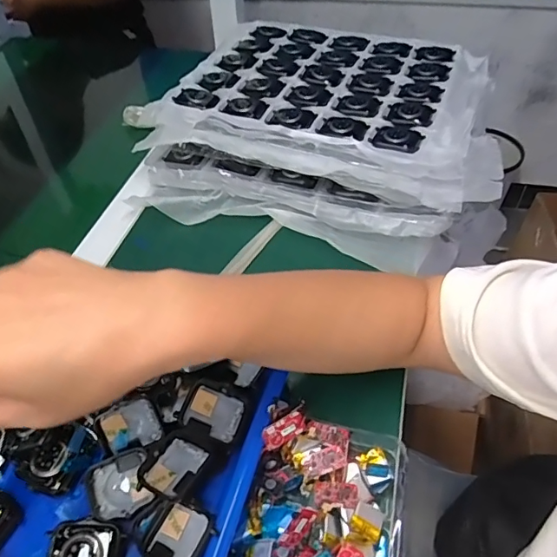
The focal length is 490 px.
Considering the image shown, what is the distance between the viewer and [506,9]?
0.88 m

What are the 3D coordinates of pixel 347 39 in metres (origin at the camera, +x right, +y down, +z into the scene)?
(0.080, -0.279, 0.570)

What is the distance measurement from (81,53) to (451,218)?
97.9 centimetres

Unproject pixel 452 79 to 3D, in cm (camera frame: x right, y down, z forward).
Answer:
(18.0, -20.7, 50.7)

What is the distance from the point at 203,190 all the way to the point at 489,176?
0.922 ft

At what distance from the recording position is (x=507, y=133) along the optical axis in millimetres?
1097

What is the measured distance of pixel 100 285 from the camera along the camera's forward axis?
23.0cm

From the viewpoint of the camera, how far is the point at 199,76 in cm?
54.2

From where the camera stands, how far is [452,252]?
0.47m

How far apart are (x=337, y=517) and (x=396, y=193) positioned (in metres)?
0.28

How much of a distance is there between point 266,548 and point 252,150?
1.107 feet

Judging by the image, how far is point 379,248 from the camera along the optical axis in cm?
46.7

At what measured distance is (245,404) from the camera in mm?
331

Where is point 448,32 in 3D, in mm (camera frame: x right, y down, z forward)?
(338, -488, 970)

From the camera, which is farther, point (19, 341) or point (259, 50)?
point (259, 50)

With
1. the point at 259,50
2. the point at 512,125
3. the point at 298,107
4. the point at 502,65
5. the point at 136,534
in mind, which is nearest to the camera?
the point at 136,534

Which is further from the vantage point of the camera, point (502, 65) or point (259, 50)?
point (502, 65)

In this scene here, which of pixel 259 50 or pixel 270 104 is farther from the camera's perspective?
pixel 259 50

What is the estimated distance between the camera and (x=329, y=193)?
477mm

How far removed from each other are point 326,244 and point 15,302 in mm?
294

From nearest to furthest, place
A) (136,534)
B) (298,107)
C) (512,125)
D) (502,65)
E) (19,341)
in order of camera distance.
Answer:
(19,341), (136,534), (298,107), (502,65), (512,125)

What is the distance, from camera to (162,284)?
243 millimetres

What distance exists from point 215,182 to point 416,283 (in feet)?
0.82
